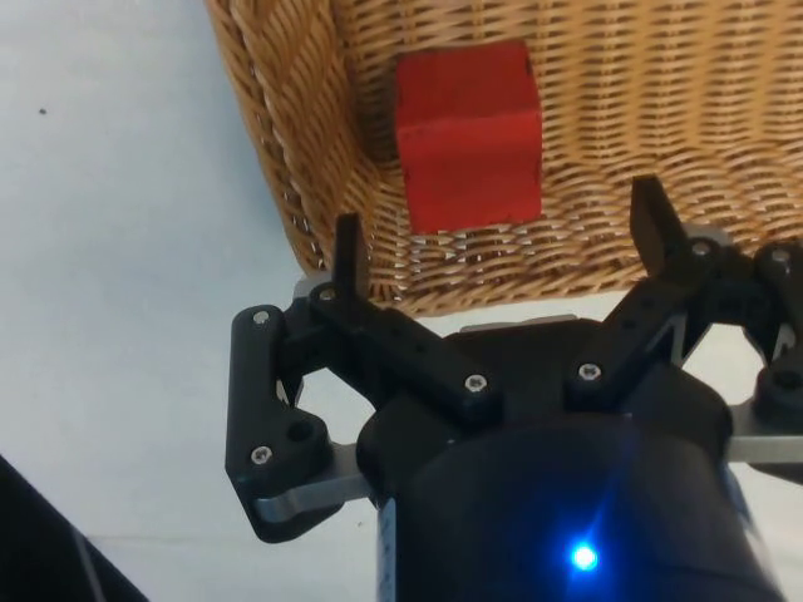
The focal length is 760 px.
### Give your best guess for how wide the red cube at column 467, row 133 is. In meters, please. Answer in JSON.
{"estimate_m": 0.050}

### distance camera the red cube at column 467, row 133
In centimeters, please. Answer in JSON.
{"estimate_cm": 26.2}

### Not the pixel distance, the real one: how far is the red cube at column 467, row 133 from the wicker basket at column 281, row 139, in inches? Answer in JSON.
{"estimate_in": 2.5}

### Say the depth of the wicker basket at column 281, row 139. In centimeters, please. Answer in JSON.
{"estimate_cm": 26.1}

